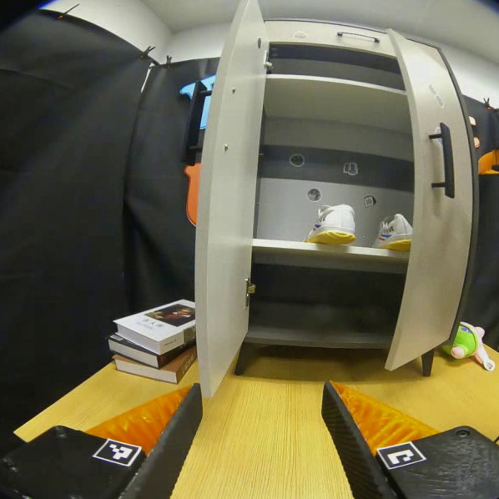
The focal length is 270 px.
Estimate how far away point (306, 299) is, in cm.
75.6
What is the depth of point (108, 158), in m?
0.686
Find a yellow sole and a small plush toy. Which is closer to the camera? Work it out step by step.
Yellow sole: pixel (332, 237), depth ≈ 43.4 cm
Small plush toy: pixel (466, 345), depth ≈ 54.7 cm
Comparison: 43.4 < 54.7
Closer to the camera: yellow sole
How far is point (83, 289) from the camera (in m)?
0.679
